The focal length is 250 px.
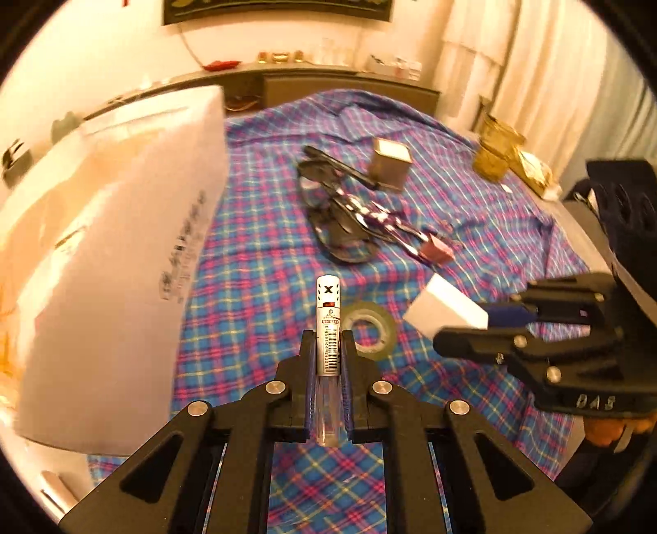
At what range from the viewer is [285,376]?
89 millimetres

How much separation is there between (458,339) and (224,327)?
0.16 m

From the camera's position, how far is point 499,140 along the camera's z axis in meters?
0.32

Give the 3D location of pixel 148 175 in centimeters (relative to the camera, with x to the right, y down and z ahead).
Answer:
(-9.5, -5.2, 10.5)

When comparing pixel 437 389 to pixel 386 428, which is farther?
pixel 437 389

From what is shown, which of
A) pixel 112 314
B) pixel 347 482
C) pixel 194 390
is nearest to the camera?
pixel 112 314

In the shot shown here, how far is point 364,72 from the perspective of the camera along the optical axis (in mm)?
1274

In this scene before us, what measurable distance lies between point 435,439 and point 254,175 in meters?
0.32

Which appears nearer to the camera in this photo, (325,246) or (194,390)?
(194,390)

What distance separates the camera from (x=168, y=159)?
125mm

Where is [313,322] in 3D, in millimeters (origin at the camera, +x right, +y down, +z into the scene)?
(-8, 36, 184)

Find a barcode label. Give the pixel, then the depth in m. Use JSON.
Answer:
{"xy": [327, 324], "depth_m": 0.113}

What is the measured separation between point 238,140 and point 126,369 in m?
0.37

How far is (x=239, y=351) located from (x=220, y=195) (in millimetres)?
179

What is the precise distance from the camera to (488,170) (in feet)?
1.21

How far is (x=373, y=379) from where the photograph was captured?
3.34 inches

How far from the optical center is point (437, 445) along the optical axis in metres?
0.06

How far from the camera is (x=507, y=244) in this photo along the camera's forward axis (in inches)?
10.32
